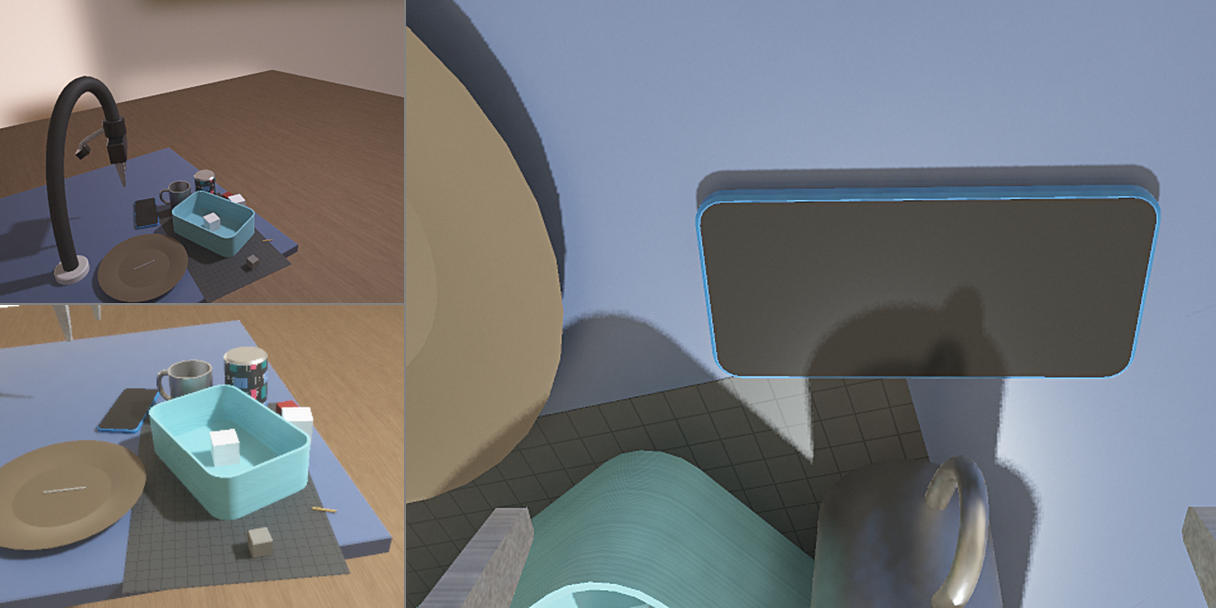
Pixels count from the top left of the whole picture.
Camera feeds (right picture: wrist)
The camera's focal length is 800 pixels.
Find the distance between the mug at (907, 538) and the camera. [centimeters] roughly 30.0 cm
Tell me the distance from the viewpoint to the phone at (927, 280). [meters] roughly 0.285 m
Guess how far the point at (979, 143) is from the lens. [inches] roughly 10.5 in
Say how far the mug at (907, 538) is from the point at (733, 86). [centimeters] roughly 17.6 cm
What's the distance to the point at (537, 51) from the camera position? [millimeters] roughly 262 mm
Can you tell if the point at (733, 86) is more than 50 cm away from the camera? no
